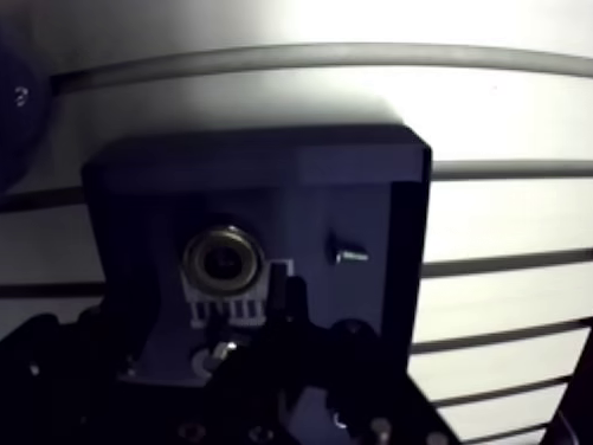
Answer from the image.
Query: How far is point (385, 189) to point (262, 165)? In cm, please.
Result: about 5.8 cm
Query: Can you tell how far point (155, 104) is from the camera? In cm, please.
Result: about 17.1 cm
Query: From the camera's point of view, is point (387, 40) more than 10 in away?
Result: no
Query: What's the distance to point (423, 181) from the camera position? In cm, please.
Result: about 15.8 cm
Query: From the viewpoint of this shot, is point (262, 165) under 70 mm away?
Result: no
